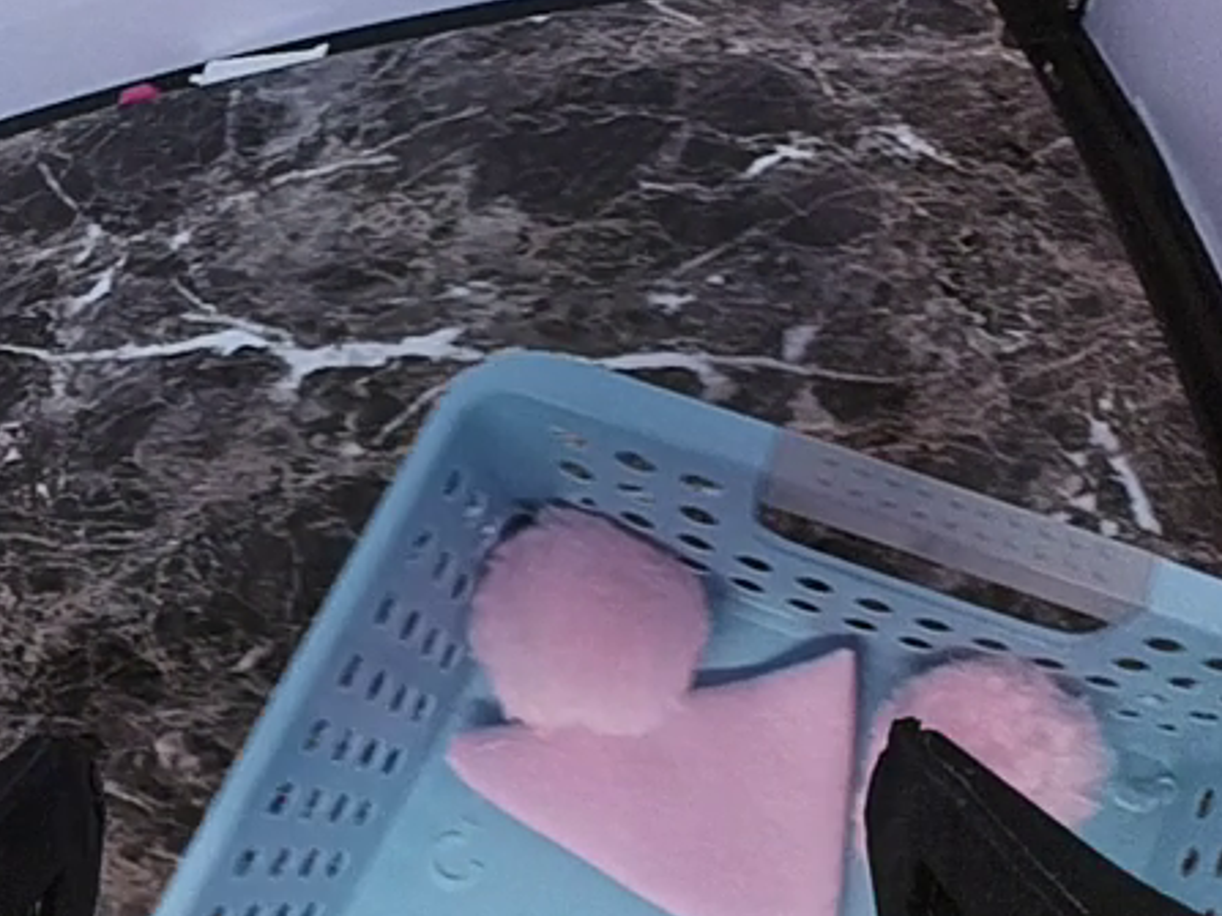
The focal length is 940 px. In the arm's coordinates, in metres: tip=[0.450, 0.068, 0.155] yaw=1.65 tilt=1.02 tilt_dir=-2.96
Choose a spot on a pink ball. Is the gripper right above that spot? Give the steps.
Pink ball: at (589, 622)
Where the gripper would land: (576, 829)
Gap right in the picture: about 0.007 m
Gap up in the picture: about 0.046 m
Picture right, in the arm's axes = (cos(yaw), sin(yaw)) = (cos(1.65), sin(1.65)) = (-0.079, 0.997)
Picture up, in the arm's axes = (-sin(yaw), cos(yaw)) = (-0.997, -0.079)
Move = gap right * picture right + gap up * picture up = 0.007 * (-0.079, 0.997) + 0.046 * (-0.997, -0.079) = (-0.046, 0.003) m
Target = tip + move = (0.450, 0.068) + (-0.046, 0.003) = (0.404, 0.071) m
Length of the move = sqrt((-0.046)^2 + 0.003^2) = 0.046 m
Lined up (within 0.02 m)? 0.046 >= 0.02, so no
